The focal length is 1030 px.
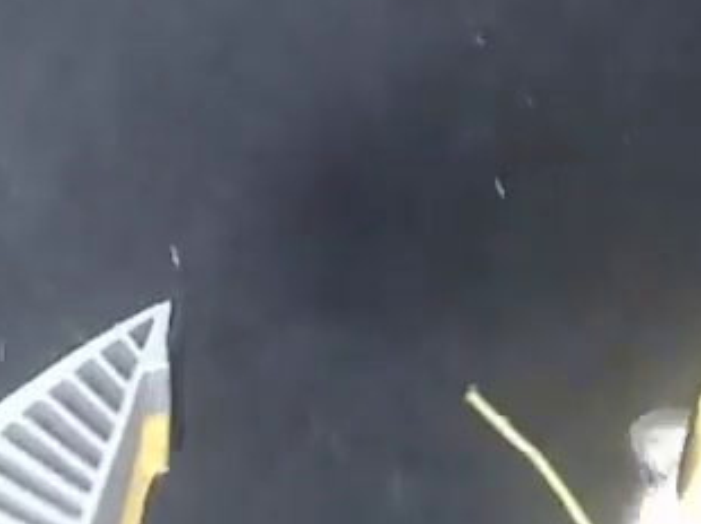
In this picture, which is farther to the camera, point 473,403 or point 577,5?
point 473,403

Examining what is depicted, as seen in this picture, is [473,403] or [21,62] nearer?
[21,62]

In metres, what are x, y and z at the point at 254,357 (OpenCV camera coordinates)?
(-0.015, 0.015, 0.156)

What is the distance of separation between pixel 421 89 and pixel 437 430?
0.187 ft

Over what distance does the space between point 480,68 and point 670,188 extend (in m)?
0.033

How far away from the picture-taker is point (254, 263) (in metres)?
0.148

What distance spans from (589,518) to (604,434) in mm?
17

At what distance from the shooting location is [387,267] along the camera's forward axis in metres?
0.149

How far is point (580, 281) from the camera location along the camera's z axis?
152mm

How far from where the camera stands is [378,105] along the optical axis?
13.7 centimetres

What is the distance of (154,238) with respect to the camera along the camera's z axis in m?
0.145

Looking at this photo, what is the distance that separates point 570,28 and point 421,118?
0.022 meters

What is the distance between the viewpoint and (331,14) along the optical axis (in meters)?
0.130

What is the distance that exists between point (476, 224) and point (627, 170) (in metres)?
0.022

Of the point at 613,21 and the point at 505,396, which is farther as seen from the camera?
the point at 505,396

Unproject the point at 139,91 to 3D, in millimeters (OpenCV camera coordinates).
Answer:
(-28, -23, 134)

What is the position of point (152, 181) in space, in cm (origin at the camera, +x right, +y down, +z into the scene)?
(-2.7, -1.1, 14.1)

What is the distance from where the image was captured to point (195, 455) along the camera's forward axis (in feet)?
0.540

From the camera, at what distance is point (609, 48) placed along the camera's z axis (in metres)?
0.135

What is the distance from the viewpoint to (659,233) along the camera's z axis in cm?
14.9

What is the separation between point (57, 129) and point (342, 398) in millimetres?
60
